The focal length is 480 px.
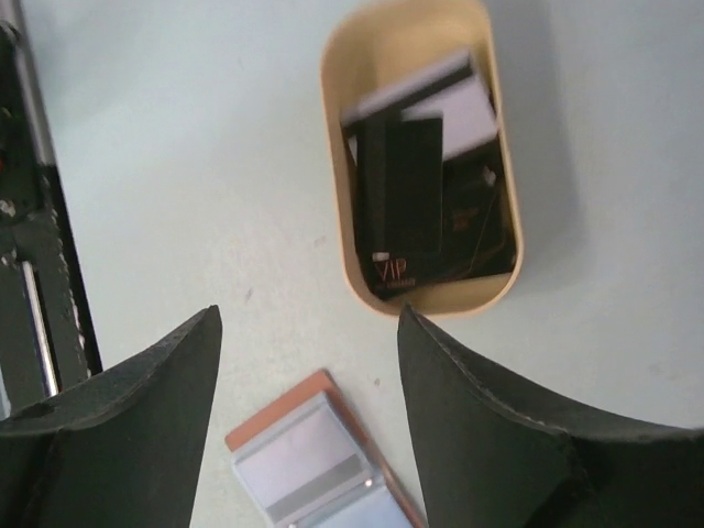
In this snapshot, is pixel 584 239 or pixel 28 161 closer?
pixel 584 239

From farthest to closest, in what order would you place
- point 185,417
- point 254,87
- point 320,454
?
1. point 254,87
2. point 320,454
3. point 185,417

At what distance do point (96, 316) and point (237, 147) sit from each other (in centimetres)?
20.3

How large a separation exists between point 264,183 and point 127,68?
17.8 cm

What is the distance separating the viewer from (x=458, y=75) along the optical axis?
0.286 m

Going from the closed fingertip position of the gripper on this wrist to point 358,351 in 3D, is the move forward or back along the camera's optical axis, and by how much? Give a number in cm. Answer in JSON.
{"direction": "forward", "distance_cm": 17.9}

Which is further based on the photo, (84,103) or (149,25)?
(84,103)

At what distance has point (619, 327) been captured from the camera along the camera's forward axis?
0.908 feet

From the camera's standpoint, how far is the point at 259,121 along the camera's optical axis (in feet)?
1.163

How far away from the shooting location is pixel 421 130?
0.291m

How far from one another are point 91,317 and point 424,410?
392 mm

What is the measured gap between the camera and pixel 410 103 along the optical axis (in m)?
0.294

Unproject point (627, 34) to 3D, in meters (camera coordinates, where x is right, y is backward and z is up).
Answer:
(0.153, -0.276, 0.128)

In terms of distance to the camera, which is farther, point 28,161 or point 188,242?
point 28,161

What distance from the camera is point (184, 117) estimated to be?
0.378m

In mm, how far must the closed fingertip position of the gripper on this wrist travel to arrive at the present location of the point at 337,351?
189

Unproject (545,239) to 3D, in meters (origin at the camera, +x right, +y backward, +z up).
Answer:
(0.113, -0.289, 0.015)

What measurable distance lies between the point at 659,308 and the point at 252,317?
25.7 centimetres

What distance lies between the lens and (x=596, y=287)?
0.281 metres

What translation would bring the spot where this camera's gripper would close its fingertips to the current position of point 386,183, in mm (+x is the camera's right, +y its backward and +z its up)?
(35, -148, 67)

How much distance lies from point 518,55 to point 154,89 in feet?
0.934

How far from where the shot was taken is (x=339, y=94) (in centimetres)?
30.7

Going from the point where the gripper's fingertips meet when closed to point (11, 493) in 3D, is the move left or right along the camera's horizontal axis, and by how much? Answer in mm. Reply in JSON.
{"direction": "left", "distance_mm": 23}

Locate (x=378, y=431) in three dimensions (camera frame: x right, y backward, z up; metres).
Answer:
(0.017, -0.323, -0.114)

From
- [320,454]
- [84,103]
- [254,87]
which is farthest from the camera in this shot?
[84,103]

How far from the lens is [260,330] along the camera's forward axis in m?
0.353

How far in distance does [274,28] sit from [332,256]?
178 millimetres
